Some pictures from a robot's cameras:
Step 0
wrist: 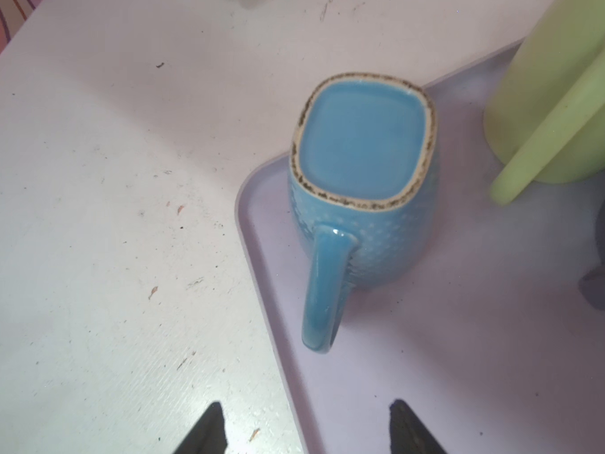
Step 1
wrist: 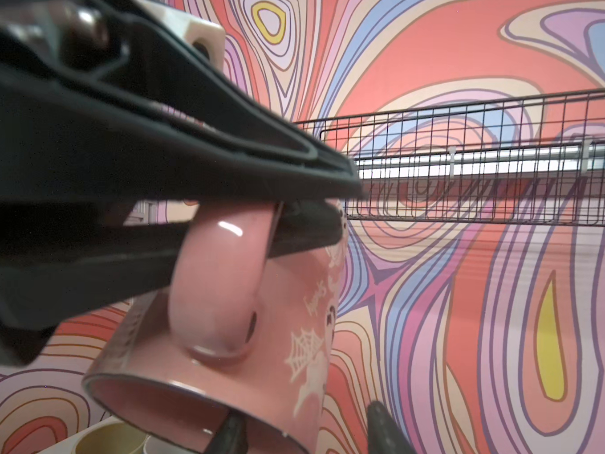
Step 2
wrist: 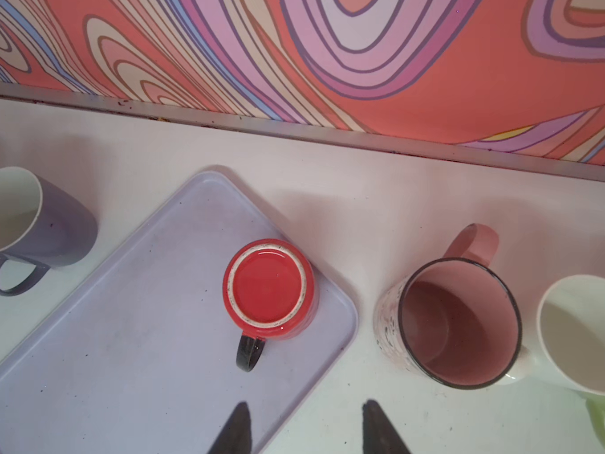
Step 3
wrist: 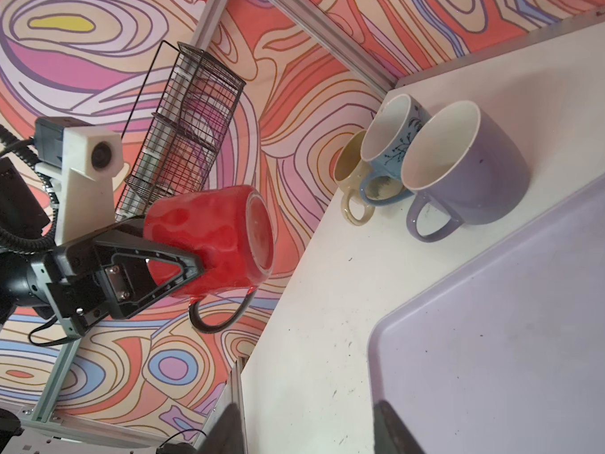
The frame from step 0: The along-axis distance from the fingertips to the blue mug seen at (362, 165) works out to 0.045 m.
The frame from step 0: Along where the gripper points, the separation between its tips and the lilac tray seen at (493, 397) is 0.053 m.
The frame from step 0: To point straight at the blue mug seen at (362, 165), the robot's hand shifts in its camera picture up.
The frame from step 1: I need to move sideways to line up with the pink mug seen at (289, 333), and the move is 0.003 m to the left.
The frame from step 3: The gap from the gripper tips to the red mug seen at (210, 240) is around 0.164 m.
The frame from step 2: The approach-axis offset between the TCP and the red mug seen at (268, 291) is 0.156 m.
